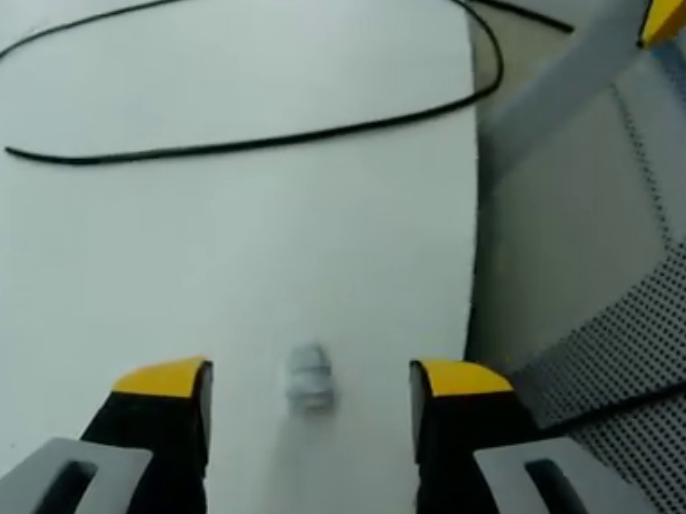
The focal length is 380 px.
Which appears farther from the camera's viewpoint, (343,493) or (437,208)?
(437,208)

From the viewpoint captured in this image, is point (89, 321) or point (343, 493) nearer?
point (343, 493)

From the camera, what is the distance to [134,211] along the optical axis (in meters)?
0.224

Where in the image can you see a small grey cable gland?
[307,374]

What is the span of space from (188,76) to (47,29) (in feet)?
0.910

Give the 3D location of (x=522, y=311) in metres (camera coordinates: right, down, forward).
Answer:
(0.112, 0.037, 0.220)

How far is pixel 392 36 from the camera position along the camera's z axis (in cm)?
33.3

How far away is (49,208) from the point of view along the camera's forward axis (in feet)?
0.711

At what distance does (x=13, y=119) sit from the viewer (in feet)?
0.817

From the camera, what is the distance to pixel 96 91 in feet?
0.890

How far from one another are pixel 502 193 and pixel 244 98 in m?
0.213

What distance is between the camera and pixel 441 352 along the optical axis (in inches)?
8.07

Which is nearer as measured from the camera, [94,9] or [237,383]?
[237,383]

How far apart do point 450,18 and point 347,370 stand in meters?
0.389

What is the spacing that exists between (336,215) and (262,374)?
10.6 centimetres

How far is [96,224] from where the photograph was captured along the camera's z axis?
21.7 centimetres

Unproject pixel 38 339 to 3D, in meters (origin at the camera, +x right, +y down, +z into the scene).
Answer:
(-0.184, 0.062, 0.178)

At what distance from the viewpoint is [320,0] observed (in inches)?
14.14
